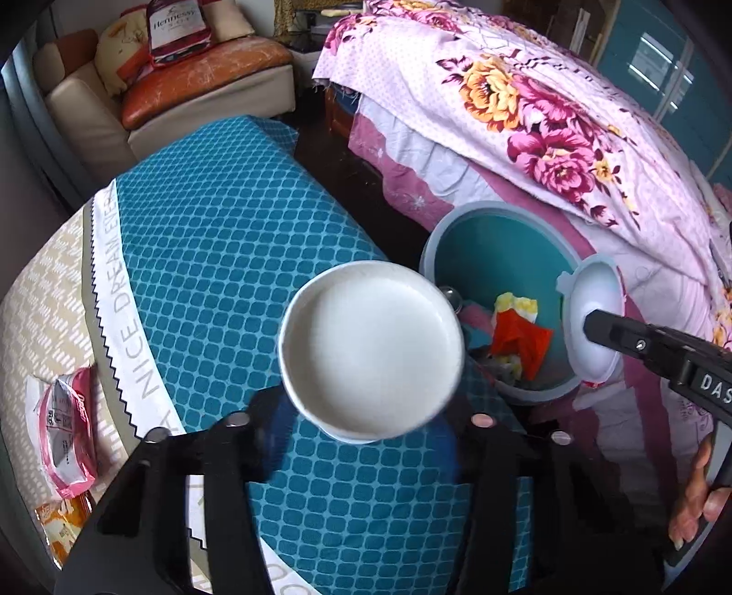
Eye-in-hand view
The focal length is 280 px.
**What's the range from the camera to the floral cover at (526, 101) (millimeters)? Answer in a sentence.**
The floral cover at (526, 101) has a depth from the camera of 252 millimeters.

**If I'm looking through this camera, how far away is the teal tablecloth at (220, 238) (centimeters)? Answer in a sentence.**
The teal tablecloth at (220, 238) lies at roughly 20.0 centimeters from the camera.

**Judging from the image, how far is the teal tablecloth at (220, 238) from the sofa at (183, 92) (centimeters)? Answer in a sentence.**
The estimated distance from the sofa at (183, 92) to the teal tablecloth at (220, 238) is 86.2 centimeters.

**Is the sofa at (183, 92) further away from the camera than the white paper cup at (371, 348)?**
yep

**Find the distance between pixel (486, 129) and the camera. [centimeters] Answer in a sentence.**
The distance from the camera to pixel (486, 129) is 30.2 centimeters.

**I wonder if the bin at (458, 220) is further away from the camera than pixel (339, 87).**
nope

